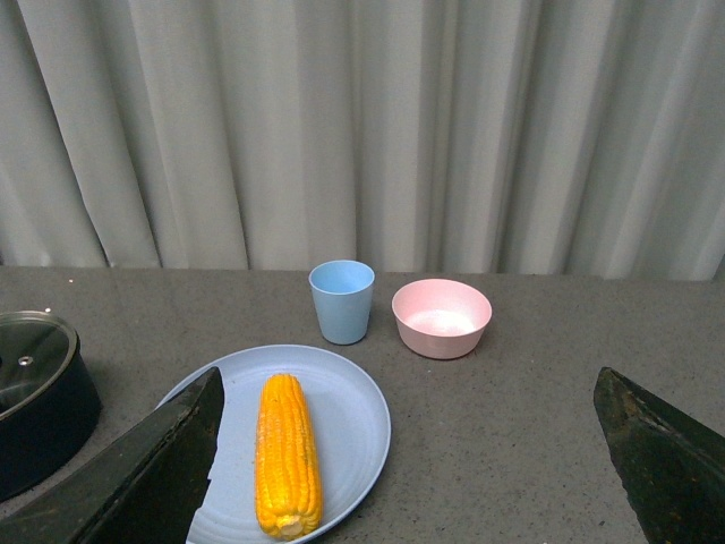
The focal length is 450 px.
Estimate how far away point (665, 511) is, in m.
0.079
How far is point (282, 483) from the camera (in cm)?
33.6
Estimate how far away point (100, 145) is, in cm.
61.2
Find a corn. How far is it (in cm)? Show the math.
Pixel: (289, 455)
Edges: (255, 456), (317, 456)
Span in pixels = 317 - 255 = 62 px
Actual span ≈ 5.0 cm
Depth = focal length × actual span / span in pixels = 450 × 5.0 / 62 = 36.3 cm
